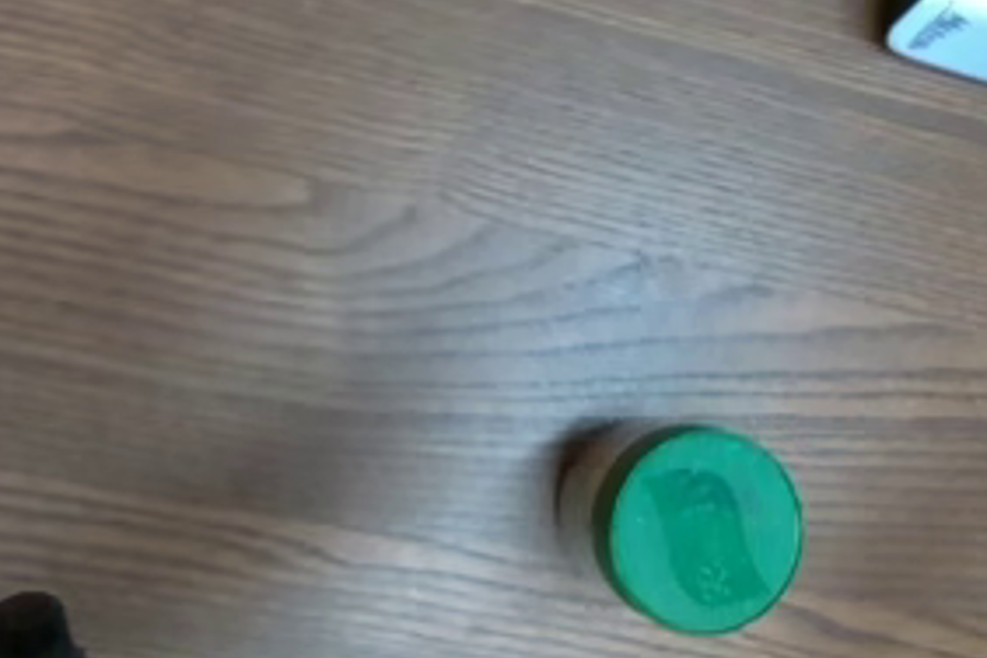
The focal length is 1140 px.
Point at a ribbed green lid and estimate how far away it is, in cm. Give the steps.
Location: (698, 509)
Edges: (596, 530), (803, 530)
Size in the image = 803 - 596 = 207 px
True size ≈ 6.8 cm
Depth = focal length * true size / size in the image = 1140 * 6.8 / 207 = 37.4 cm
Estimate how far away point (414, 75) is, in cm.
44.4
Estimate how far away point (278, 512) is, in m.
0.413
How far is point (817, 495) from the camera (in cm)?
46.9
